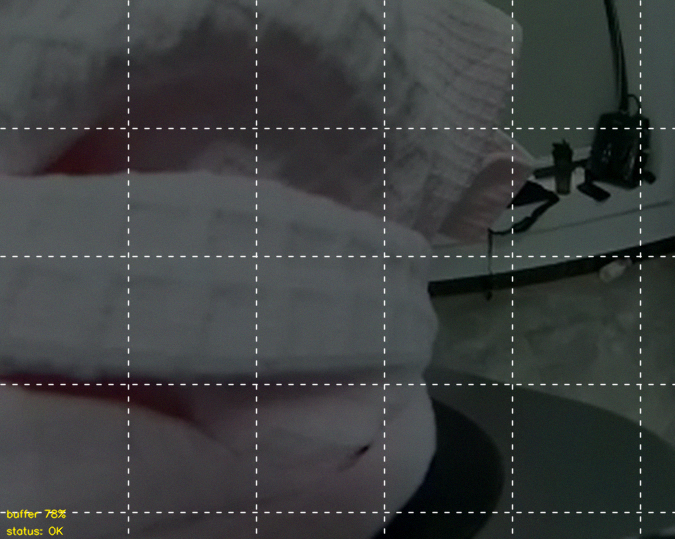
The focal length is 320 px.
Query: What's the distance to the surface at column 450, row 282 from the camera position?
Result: 5.3 feet
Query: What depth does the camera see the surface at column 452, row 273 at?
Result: 5.2 feet
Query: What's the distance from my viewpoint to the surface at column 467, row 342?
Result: 4.7 feet
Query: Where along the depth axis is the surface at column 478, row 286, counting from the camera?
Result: 5.3 feet
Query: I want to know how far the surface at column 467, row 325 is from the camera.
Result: 5.0 feet
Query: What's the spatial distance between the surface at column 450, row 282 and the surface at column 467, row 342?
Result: 1.0 feet
